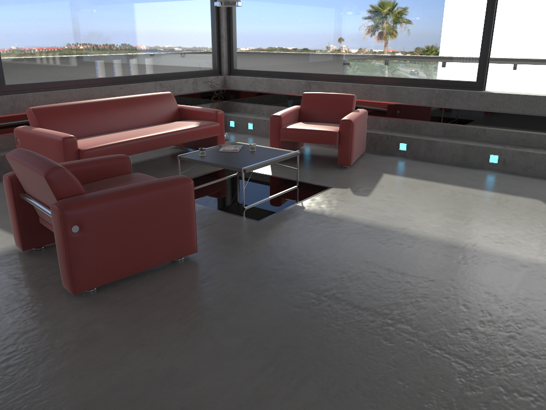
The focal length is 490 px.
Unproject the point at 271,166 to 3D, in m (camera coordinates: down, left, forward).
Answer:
(-0.52, 0.02, 6.72)

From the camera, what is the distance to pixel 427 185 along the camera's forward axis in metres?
5.89

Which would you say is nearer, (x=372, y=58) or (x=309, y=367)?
(x=309, y=367)

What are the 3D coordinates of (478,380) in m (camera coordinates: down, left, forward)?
(0.91, -1.06, 2.55)

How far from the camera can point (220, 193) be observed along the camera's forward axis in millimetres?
5583

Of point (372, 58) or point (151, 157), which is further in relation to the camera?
point (372, 58)

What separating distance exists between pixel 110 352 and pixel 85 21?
5788 mm

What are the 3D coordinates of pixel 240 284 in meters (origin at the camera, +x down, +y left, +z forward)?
(0.57, 0.23, 3.53)

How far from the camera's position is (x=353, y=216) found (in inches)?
192

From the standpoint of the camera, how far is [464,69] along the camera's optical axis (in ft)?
23.0

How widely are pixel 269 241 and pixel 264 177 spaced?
2030 mm

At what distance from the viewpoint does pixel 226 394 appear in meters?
2.44

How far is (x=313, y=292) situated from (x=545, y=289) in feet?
5.40

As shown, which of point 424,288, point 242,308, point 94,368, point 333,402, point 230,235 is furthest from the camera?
point 230,235

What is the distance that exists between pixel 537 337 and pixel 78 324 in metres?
2.78

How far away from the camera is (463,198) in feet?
17.8

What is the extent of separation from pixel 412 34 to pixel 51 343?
651 cm

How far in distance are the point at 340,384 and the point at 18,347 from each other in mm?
1833

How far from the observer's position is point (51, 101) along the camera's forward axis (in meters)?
6.73

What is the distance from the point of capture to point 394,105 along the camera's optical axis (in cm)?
756

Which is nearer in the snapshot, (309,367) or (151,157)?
(309,367)

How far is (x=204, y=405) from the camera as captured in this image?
2.37m

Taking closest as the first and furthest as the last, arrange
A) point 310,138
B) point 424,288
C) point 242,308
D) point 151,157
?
1. point 242,308
2. point 424,288
3. point 310,138
4. point 151,157
